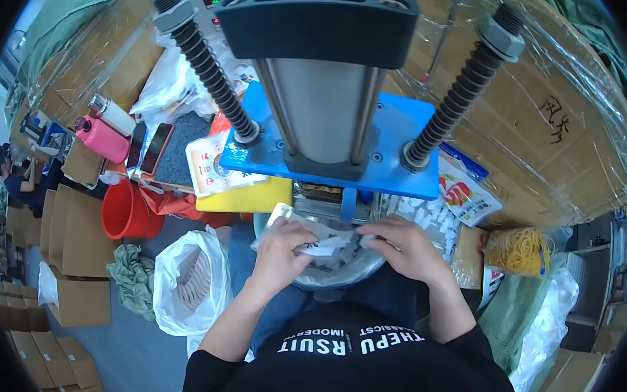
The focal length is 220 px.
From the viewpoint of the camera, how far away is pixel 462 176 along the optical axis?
29.6 cm

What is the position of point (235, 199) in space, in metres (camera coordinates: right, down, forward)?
(-0.158, 0.008, 0.433)

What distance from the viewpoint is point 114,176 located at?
0.866 metres

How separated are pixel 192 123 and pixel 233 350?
0.553m

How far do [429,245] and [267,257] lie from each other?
0.216 m

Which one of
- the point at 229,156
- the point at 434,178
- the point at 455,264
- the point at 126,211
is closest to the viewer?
the point at 434,178

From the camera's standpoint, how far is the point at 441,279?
0.250 m

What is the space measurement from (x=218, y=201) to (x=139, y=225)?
2.966ft

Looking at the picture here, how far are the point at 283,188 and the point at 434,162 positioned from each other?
0.290m

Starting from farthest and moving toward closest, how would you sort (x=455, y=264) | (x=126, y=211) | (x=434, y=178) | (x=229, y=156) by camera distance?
(x=126, y=211) → (x=455, y=264) → (x=229, y=156) → (x=434, y=178)

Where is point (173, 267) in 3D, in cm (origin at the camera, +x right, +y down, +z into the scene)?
(-52.9, 27.5, 69.5)

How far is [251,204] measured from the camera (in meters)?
0.431

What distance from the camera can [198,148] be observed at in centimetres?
41.1

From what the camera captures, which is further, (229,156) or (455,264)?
(455,264)

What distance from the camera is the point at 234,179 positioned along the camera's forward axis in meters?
0.436

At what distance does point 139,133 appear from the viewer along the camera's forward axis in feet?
1.742

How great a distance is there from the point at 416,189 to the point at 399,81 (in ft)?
0.634

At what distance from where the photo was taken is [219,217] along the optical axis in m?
0.946

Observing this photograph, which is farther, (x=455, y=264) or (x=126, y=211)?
(x=126, y=211)

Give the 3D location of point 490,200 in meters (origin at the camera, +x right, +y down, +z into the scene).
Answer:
(0.297, 0.009, 0.287)

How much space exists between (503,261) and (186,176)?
0.693 meters

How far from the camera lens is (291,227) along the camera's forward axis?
319 mm
